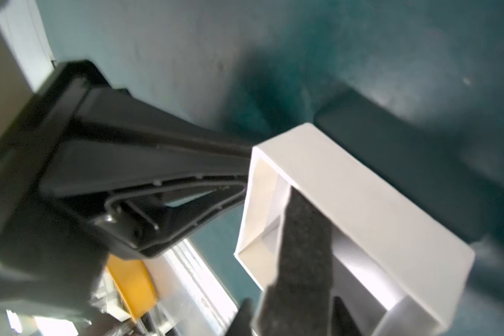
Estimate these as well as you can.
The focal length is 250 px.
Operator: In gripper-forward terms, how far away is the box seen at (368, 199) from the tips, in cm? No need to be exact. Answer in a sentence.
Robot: Measured along the approach axis, the fingertips are short of the box seen at (368, 199) by 1 centimeter.
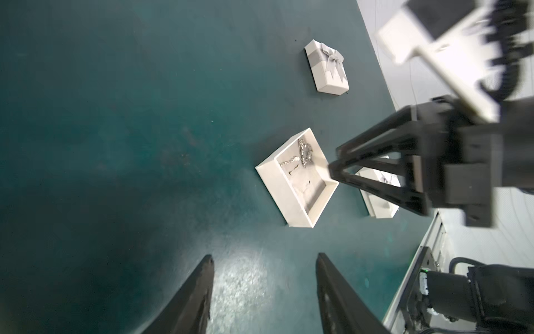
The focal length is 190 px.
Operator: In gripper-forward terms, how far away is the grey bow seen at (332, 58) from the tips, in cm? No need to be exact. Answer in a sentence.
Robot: Measured along the approach axis, the fingertips are short of the grey bow seen at (332, 58) by 29 centimeters.
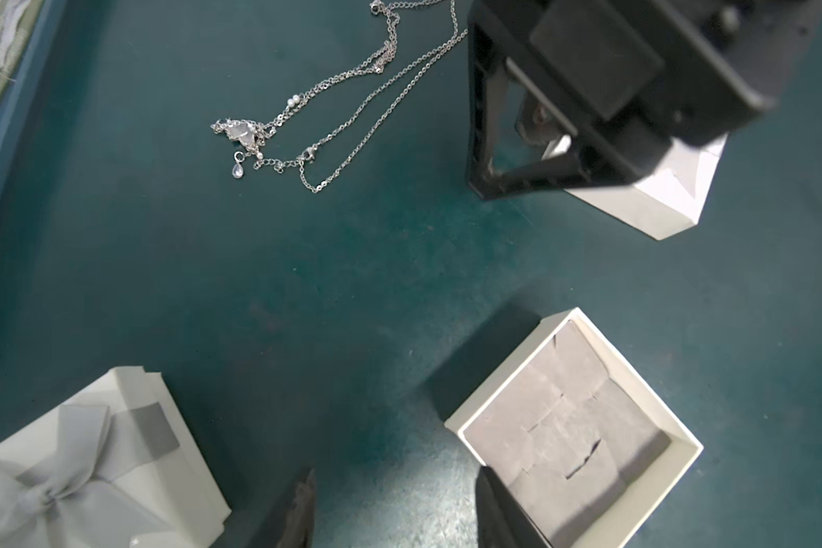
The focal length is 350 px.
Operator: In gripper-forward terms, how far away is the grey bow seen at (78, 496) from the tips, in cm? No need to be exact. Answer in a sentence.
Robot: Measured along the approach axis, the fingertips are short of the grey bow seen at (78, 496) by 2 centimeters.
